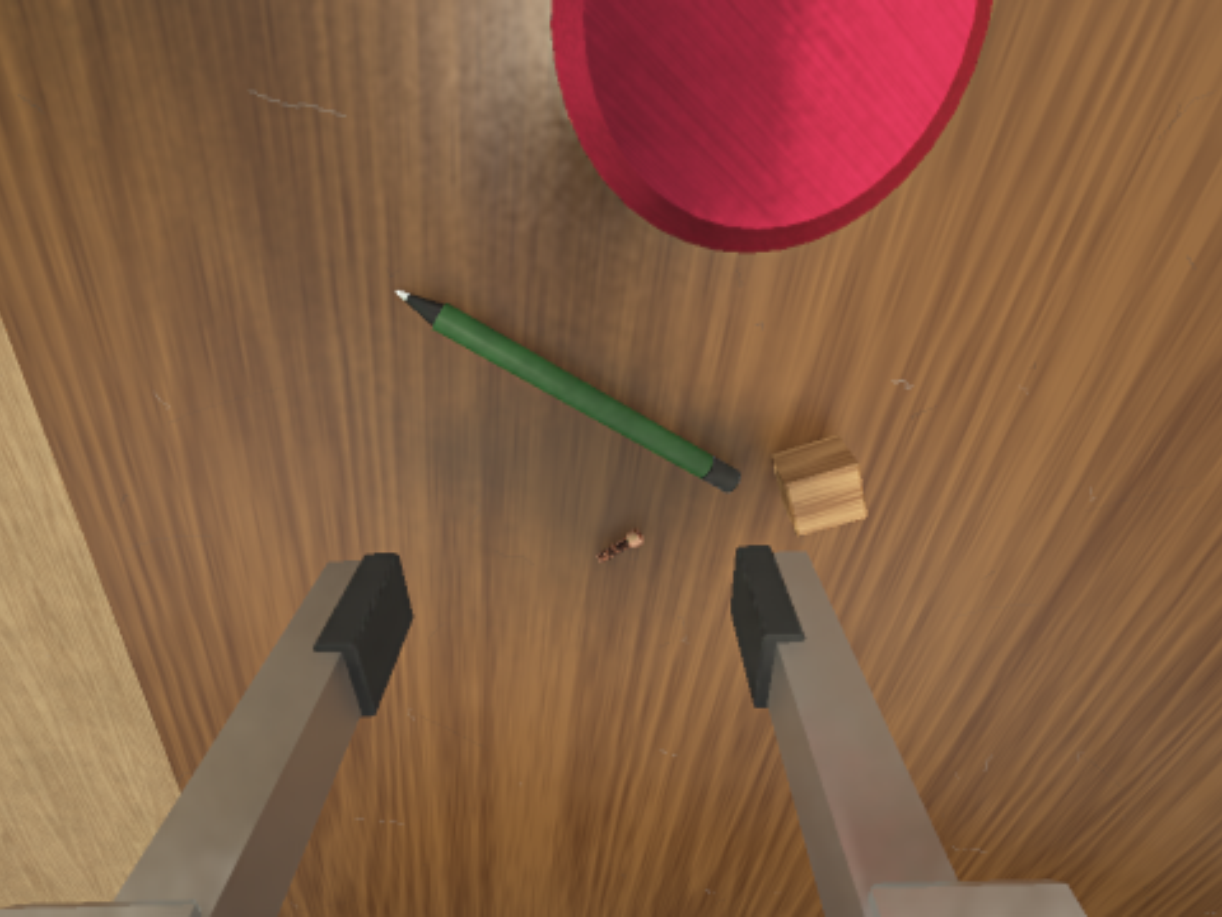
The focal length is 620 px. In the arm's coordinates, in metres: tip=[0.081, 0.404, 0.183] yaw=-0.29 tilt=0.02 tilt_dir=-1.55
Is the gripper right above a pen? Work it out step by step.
Pen: at (571, 390)
Where the gripper would land: (584, 371)
Offset right in the image ≈ -0.004 m
Offset up in the image ≈ -0.003 m
Image right, in the arm's axes = (cos(yaw), sin(yaw)) = (cos(-0.29), sin(-0.29)) = (0.958, -0.286)
Image up, in the arm's axes = (-sin(yaw), cos(yaw)) = (0.286, 0.958)
Move = offset right × image right + offset up × image up = -0.004 × (0.958, -0.286) + (-0.003) × (0.286, 0.958) = (-0.005, -0.002) m
Goal = tip + move = (0.081, 0.404) + (-0.005, -0.002) = (0.076, 0.402) m
Length of the move = √((-0.005)² + (-0.002)²) = 0.005 m
Lined up (within 0.02 m)? 0.005 < 0.02, so yes
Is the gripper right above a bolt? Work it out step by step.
Bolt: at (622, 546)
Where the gripper would land: (584, 371)
Offset right in the image ≈ 0.013 m
Offset up in the image ≈ -0.080 m
Image right, in the arm's axes = (cos(yaw), sin(yaw)) = (cos(-0.29), sin(-0.29)) = (0.958, -0.286)
Image up, in the arm's axes = (-sin(yaw), cos(yaw)) = (0.286, 0.958)
Move = offset right × image right + offset up × image up = 0.013 × (0.958, -0.286) + (-0.080) × (0.286, 0.958) = (-0.010, -0.080) m
Goal = tip + move = (0.081, 0.404) + (-0.010, -0.080) = (0.071, 0.324) m
Length of the move = √((-0.010)² + (-0.080)²) = 0.081 m
Lined up (within 0.02 m)? 0.081 ≥ 0.02, so no
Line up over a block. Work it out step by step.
Block: at (821, 485)
Where the gripper would land: (584, 371)
Offset right in the image ≈ 0.089 m
Offset up in the image ≈ -0.038 m
Image right, in the arm's axes = (cos(yaw), sin(yaw)) = (cos(-0.29), sin(-0.29)) = (0.958, -0.286)
Image up, in the arm's axes = (-sin(yaw), cos(yaw)) = (0.286, 0.958)
Move = offset right × image right + offset up × image up = 0.089 × (0.958, -0.286) + (-0.038) × (0.286, 0.958) = (0.074, -0.062) m
Goal = tip + move = (0.081, 0.404) + (0.074, -0.062) = (0.155, 0.342) m
Length of the move = √(0.074² + (-0.062)²) = 0.097 m
Lined up before the move (within 0.02 m)? 0.097 ≥ 0.02, so no
